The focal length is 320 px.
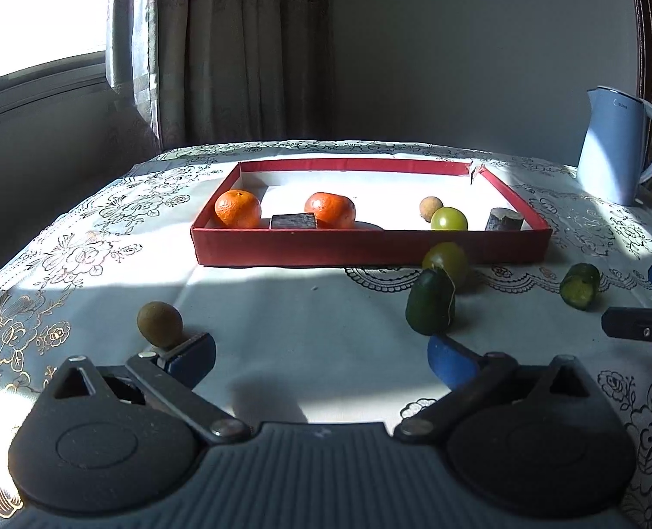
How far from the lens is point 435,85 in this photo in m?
1.093

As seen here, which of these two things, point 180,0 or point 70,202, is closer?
point 180,0

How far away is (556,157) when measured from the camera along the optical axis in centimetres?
105.0

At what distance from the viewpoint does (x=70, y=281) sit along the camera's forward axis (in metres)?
0.223

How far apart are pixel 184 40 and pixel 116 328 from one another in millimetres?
718

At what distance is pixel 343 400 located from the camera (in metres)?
0.149

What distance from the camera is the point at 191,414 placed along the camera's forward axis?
6.5 centimetres

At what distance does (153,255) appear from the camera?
0.261 metres

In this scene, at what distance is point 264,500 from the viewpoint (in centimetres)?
4.1

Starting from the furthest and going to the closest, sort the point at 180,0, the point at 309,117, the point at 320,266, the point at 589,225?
the point at 309,117 → the point at 180,0 → the point at 589,225 → the point at 320,266

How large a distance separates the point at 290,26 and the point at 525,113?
3.218ft

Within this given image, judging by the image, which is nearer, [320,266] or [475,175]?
[320,266]

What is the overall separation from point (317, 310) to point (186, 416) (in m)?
0.146

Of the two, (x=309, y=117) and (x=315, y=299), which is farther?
(x=309, y=117)

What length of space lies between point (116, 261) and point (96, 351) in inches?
4.55

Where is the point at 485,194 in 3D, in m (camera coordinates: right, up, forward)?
(0.201, 0.088, 0.365)

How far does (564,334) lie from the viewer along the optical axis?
0.177 m

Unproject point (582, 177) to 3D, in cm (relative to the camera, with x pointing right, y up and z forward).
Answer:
(53.1, 17.5, 49.1)

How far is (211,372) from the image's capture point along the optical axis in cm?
16.1

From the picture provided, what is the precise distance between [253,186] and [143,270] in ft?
0.633

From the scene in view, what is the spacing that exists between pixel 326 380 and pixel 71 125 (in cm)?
82.8

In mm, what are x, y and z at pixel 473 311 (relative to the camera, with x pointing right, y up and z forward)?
(101, -33, 204)

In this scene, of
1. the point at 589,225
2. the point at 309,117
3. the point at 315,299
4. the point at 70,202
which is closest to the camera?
the point at 315,299
